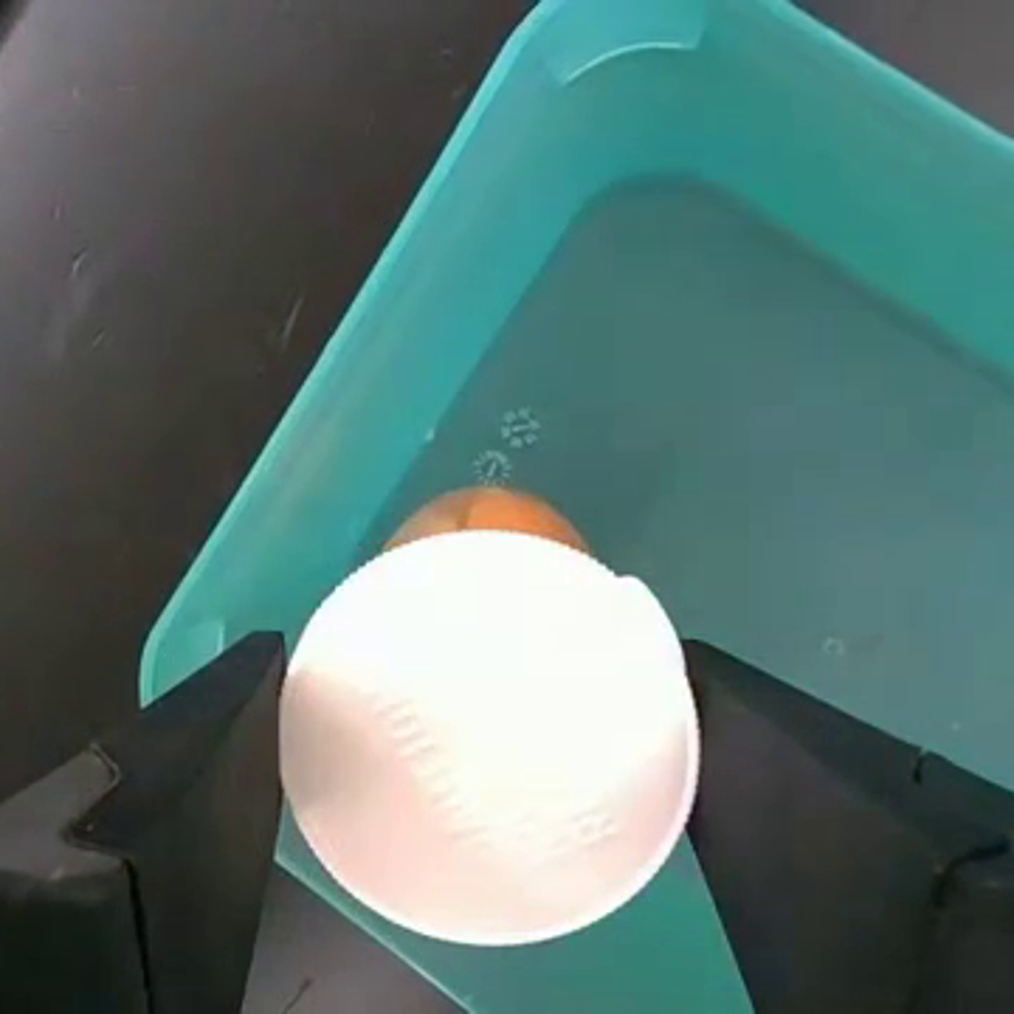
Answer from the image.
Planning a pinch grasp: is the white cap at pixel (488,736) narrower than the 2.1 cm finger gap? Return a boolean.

false

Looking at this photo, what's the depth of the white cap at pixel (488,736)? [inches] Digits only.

4

